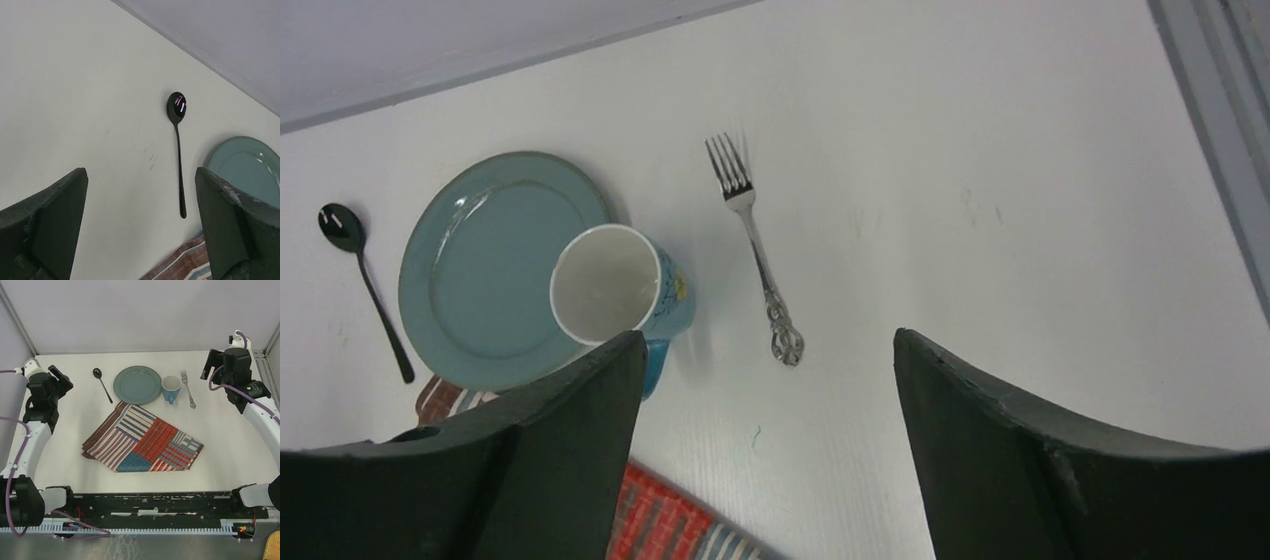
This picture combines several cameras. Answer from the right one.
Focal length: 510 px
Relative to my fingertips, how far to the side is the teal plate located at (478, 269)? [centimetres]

Left by 27.5 cm

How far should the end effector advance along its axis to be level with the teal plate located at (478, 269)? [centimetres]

About 22.5 cm

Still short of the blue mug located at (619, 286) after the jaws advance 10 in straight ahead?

No

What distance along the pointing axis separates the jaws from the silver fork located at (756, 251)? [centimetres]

About 20.4 cm

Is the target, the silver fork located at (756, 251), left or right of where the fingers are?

Left

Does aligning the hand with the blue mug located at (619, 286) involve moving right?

No

